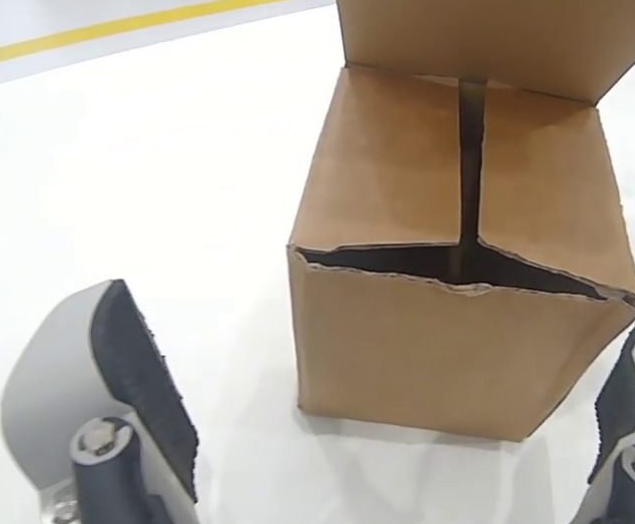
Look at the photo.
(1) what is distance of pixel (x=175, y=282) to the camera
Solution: 20.7 centimeters
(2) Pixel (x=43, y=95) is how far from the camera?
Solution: 29.7 centimeters
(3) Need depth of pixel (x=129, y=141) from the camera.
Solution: 26.9 centimeters
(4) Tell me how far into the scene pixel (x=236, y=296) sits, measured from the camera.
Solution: 20.1 centimeters
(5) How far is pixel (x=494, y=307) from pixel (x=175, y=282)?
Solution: 14.3 centimeters
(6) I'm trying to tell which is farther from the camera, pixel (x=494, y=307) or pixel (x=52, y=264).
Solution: Pixel (x=52, y=264)
